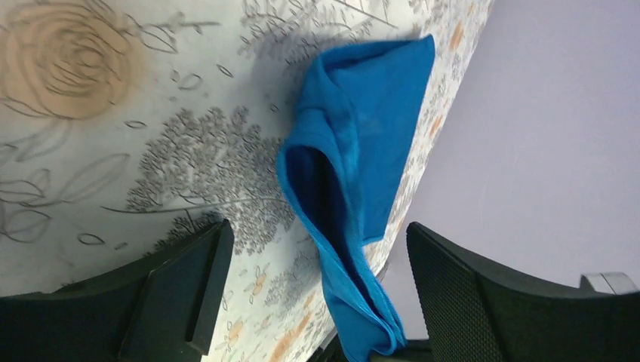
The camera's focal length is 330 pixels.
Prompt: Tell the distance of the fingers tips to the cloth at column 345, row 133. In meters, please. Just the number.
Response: 0.045

